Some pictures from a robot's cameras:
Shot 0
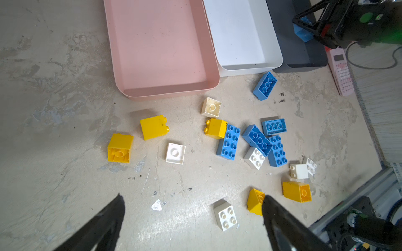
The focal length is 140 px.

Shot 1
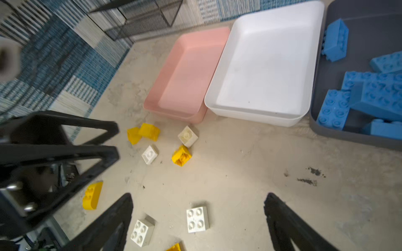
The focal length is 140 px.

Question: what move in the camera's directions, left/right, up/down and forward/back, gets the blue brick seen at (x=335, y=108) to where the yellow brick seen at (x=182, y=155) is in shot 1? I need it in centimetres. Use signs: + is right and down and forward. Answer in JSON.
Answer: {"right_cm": -24, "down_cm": 8, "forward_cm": 7}

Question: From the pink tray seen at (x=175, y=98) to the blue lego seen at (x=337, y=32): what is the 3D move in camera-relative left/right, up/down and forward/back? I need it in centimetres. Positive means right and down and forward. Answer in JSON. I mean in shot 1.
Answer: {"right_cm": 31, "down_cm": -8, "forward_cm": -16}

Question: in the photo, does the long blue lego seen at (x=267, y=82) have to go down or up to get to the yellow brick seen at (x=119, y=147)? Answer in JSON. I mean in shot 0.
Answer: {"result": "down"}

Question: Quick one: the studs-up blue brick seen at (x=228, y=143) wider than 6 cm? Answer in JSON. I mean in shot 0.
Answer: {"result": false}

